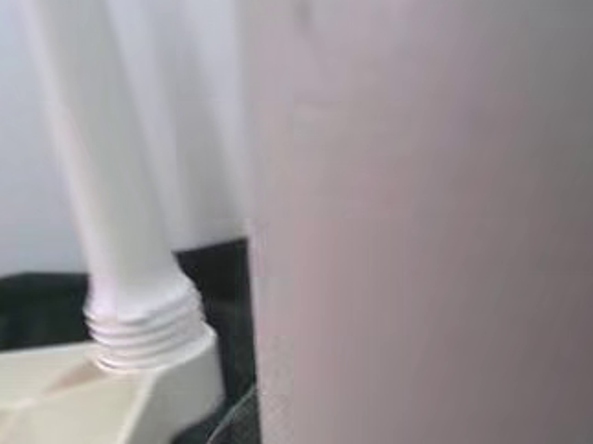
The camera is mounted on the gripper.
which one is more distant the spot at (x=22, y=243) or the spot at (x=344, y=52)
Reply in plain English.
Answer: The spot at (x=22, y=243) is the more distant one.
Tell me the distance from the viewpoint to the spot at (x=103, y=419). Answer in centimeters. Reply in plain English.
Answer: 30.5 cm, roughly.
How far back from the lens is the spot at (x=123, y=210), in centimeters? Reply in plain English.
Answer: About 32.2 cm.
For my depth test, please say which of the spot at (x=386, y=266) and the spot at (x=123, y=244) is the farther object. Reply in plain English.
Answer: It's the spot at (x=123, y=244).
